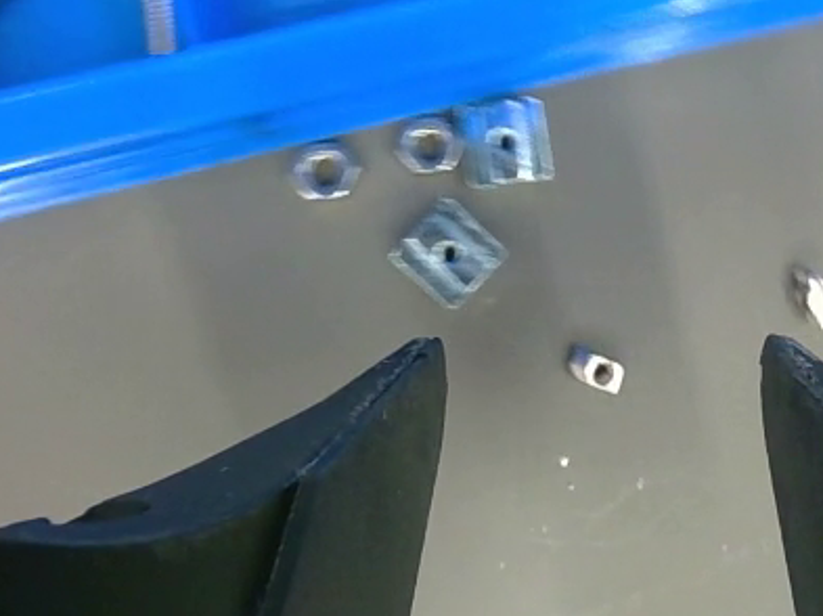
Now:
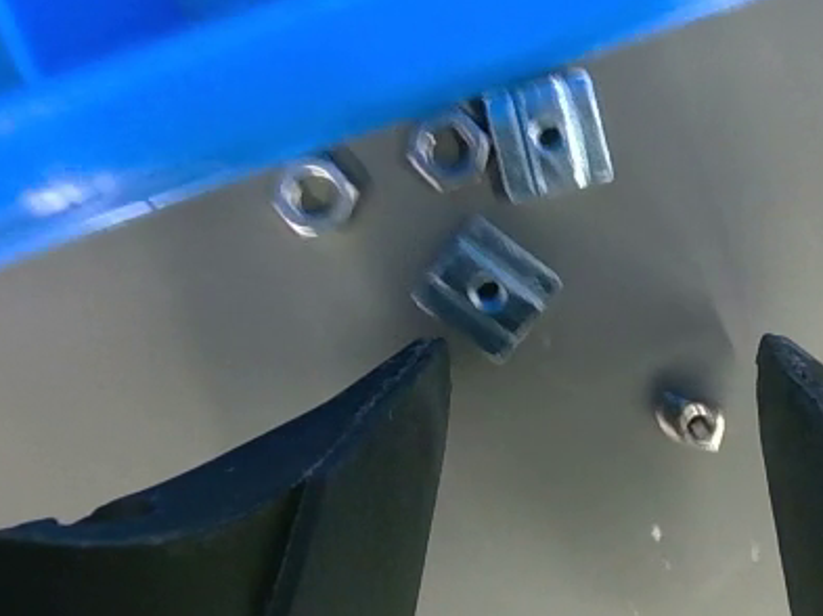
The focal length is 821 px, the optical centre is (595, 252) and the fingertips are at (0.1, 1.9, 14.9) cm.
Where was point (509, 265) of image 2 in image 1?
[468, 235]
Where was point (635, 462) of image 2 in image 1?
[549, 400]
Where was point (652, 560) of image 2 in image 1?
[558, 483]
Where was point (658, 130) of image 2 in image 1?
[588, 146]
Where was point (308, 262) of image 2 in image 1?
[314, 223]
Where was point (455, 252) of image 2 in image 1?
[427, 223]
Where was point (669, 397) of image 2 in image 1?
[579, 348]
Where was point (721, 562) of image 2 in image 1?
[615, 489]
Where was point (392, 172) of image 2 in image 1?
[384, 159]
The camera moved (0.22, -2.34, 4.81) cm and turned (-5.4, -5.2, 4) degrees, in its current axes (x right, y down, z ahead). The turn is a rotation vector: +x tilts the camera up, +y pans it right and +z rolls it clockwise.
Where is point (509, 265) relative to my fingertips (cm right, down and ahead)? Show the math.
In image 1: (468, 235)
Lens distortion: small
Corrected for the turn = (468, 235) rotated by (5.4, 5.2, -4) degrees = (539, 164)
Disparity in y = 164 - 265 = -101 px
Pixels from centre = 164 - 252 = -88 px
Depth = (focal length * move down - pixels from centre * move ahead) / disparity = (821 * (-2.34) - (-88) * 4.81) / (-101) = (-1921.14 - (-423.28)) / (-101) = -1497.86 / (-101) = 14.8 cm
Right of the camera = (x - centre x) * depth / focal length = (509 - 595) * 14.8 / 821 = -1.6 cm
Down from the camera = (y - centre y) * depth / focal length = (265 - 252) * 14.8 / 821 = 0.2 cm
From the fingertips = (right, down, depth) - fingertips = (-1.6, 0.2, 14.8) - (0.1, 1.9, 14.9) = (-1.7, -1.7, -0.1) cm
Between the fingers? maybe
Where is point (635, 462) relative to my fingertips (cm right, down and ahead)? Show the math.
In image 1: (549, 400)
Lens distortion: small
Corrected for the turn = (549, 400) rotated by (5.4, 5.2, -4) degrees = (631, 321)
Disparity in y = 321 - 462 = -141 px
Pixels from centre = 321 - 252 = 69 px
Depth = (focal length * move down - pixels from centre * move ahead) / disparity = (821 * (-2.34) - 69 * 4.81) / (-141) = (-1921.14 - 331.89) / (-141) = -2253.03 / (-141) = 16.0 cm
Right of the camera = (x - centre x) * depth / focal length = (635 - 595) * 16.0 / 821 = 0.8 cm
Down from the camera = (y - centre y) * depth / focal length = (462 - 252) * 16.0 / 821 = 4.1 cm
From the fingertips = (right, down, depth) - fingertips = (0.8, 4.1, 16.0) - (0.1, 1.9, 14.9) = (0.7, 2.2, 1.1) cm
Between the fingers? no
